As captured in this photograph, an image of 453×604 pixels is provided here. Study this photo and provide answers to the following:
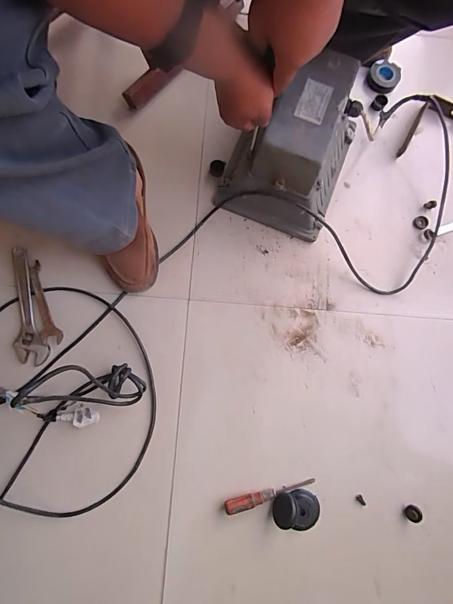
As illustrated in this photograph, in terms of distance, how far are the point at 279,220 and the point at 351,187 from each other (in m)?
0.162

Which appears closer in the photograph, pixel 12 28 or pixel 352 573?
pixel 12 28

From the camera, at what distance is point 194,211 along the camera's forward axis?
2.051 feet

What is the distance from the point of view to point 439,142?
25.24 inches

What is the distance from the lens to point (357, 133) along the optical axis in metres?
0.664

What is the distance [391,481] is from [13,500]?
22.82 inches

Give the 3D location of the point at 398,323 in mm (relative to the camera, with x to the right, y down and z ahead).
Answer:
(299, 37, 596)

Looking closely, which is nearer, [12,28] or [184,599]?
[12,28]

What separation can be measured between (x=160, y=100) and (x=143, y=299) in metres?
0.388

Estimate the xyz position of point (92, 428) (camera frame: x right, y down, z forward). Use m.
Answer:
(-0.212, 0.199, 0.540)

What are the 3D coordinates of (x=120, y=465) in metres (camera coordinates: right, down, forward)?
(-0.165, 0.256, 0.536)

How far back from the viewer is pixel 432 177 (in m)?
0.649

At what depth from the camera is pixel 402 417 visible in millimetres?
565

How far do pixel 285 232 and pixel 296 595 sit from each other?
0.574m

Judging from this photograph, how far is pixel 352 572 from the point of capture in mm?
513

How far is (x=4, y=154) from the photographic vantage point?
27.8cm

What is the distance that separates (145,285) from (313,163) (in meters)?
0.315

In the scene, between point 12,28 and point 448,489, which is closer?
point 12,28

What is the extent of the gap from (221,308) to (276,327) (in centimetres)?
9.9

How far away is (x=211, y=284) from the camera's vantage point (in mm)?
601

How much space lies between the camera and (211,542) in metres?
0.516
